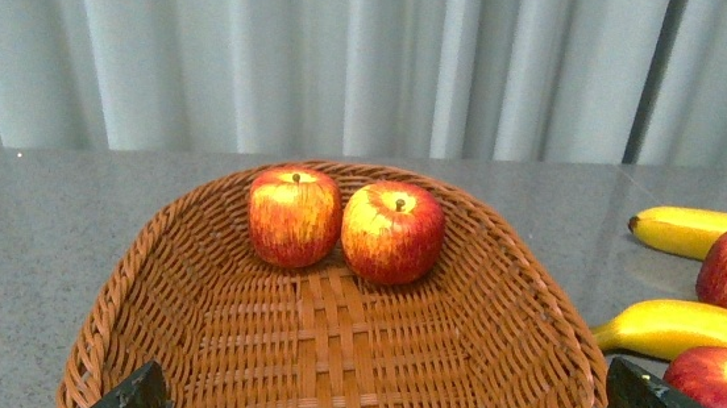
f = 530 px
Moving straight along its axis, the tool tip reaches the level of the banana near (685,232) after 30.8 centimeters.
The lateral offset of the banana near (685,232) from the gripper fingertips is 29.0 centimeters to the right.
